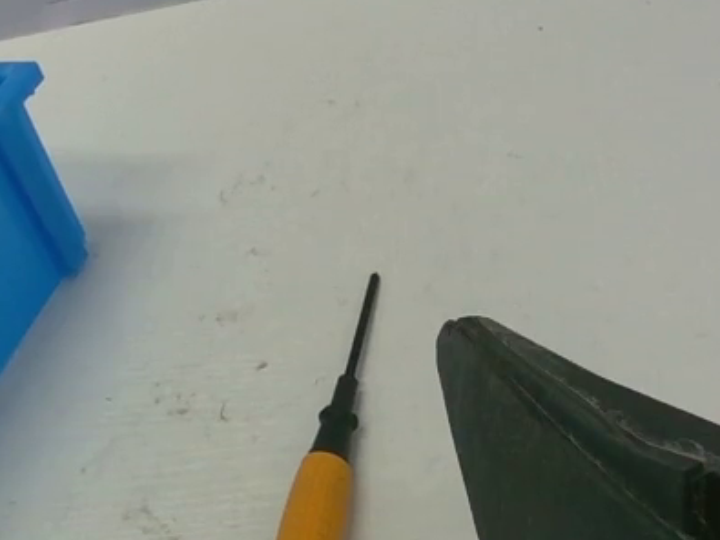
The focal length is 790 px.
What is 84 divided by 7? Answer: 84 divided by 7 is 12.
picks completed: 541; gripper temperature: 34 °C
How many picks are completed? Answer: 541 picks
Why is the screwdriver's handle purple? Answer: The screwdriver's handle is orange-yellow, not purple.
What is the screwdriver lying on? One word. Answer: Table
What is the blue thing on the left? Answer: Part of a plastic bin
in the picture how much farther away pixel (x=79, y=210) is than the screwdriver seen at (x=318, y=504)
Give it in cm. Answer in JSON. Answer: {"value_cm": 16.3}
